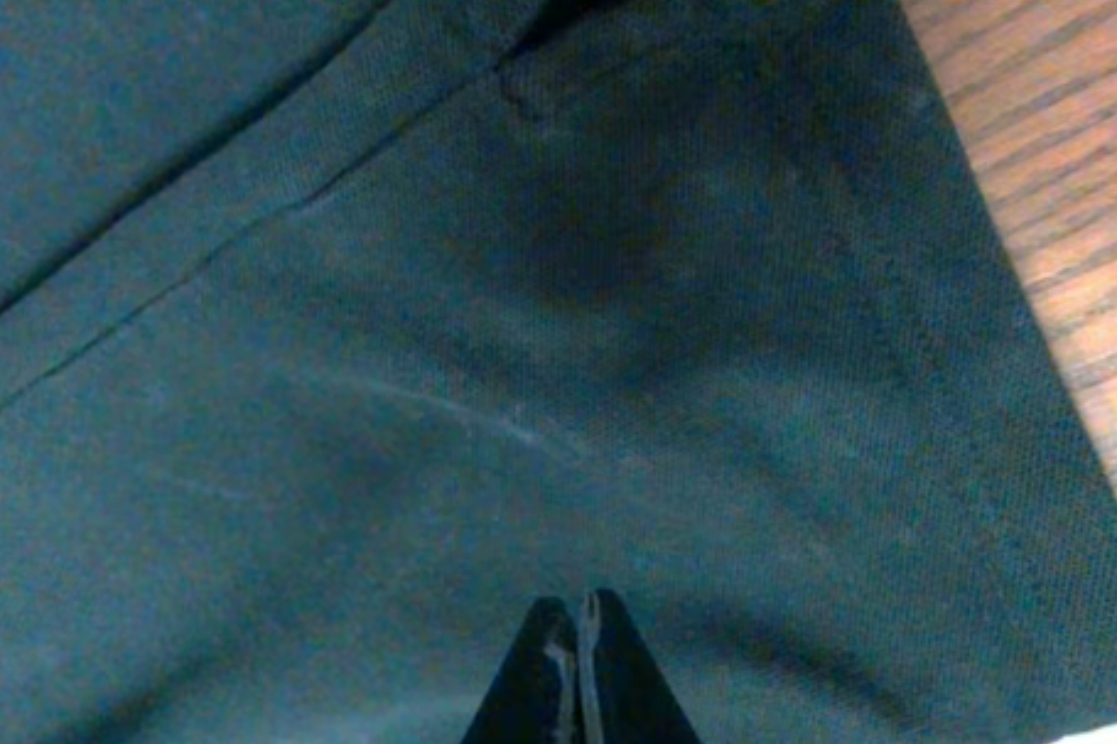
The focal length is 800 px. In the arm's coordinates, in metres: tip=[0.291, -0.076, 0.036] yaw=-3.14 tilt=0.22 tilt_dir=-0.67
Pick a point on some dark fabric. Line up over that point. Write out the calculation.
Dark fabric: at (558, 327)
Going straight down, the gripper lands at: (619, 481)
Gap right in the picture ≈ -0.011 m
Gap up in the picture ≈ 0.027 m
Picture right, in the arm's axes = (cos(yaw), sin(yaw)) = (cos(-3.14), sin(-3.14)) = (-1.000, -0.002)
Picture up, in the arm's axes = (-sin(yaw), cos(yaw)) = (0.002, -1.000)
Move = gap right × picture right + gap up × picture up = -0.011 × (-1.000, -0.002) + 0.027 × (0.002, -1.000) = (0.011, -0.027) m
New position = tip + move = (0.291, -0.076) + (0.011, -0.027) = (0.302, -0.103) m
Distance to move = √(0.011² + (-0.027)²) = 0.029 m
Lined up before the move (within 0.02 m)? 0.029 ≥ 0.02, so no
